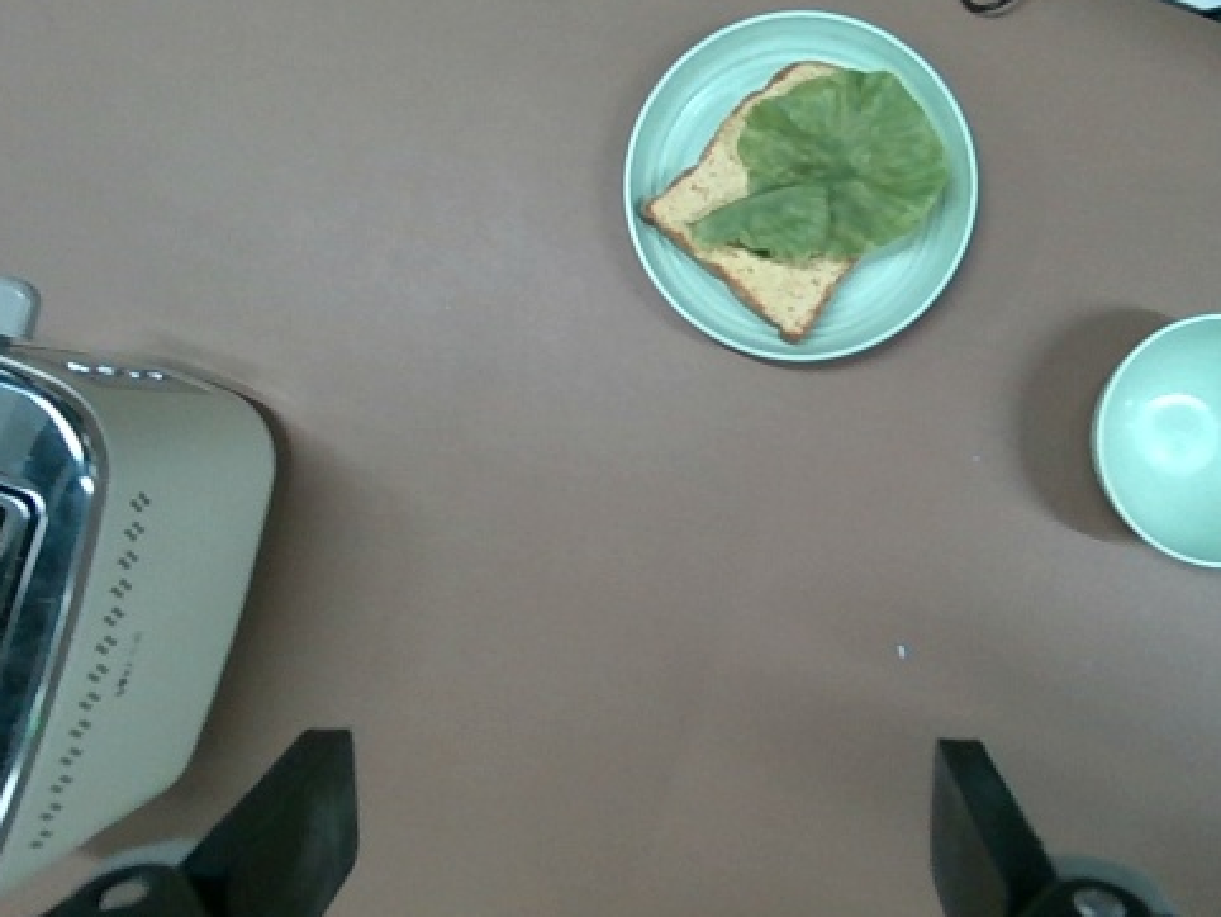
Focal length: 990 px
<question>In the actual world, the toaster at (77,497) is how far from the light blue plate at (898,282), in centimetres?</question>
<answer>~42.2 cm</answer>
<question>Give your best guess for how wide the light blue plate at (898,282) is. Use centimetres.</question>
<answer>~20.1 cm</answer>
